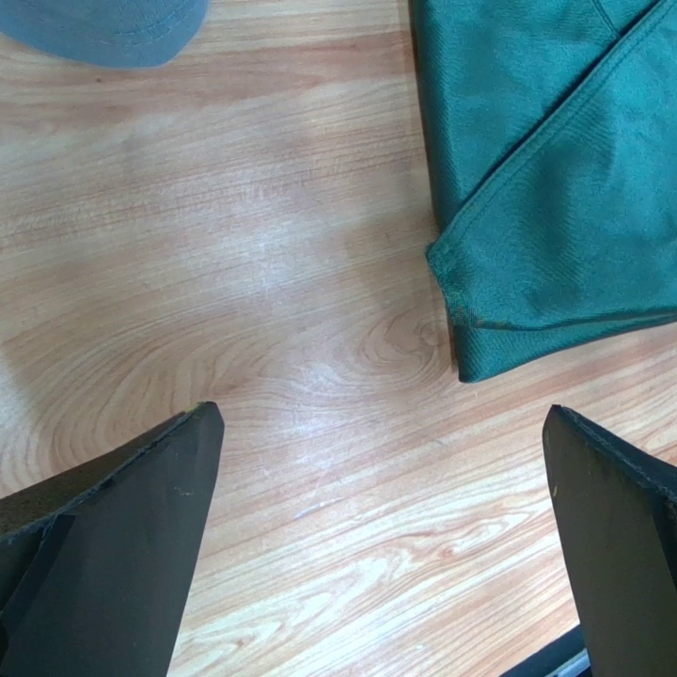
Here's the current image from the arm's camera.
Would the green apron at <616, 109> remain out ahead of the end effector after it moves 80 mm forward? Yes
Does the green apron at <616, 109> lie on the left-hand or right-hand side of the gripper? Right
